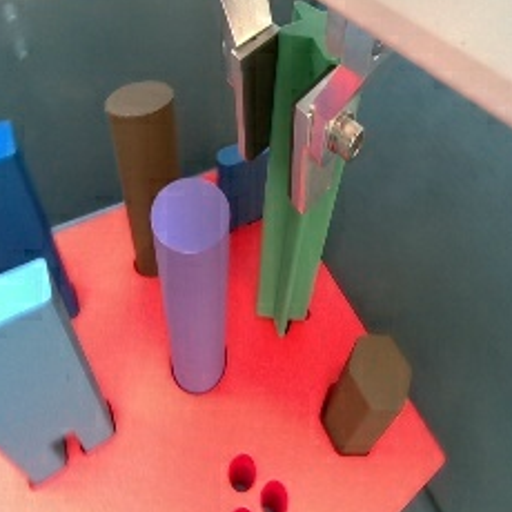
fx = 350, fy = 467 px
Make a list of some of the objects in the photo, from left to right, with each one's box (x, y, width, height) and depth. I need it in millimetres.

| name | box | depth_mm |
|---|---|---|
| brown cylinder | [105, 80, 75, 196] | 174 |
| purple cylinder | [151, 178, 78, 216] | 143 |
| blue block | [216, 145, 53, 84] | 252 |
| brown hexagonal prism | [321, 334, 91, 122] | 168 |

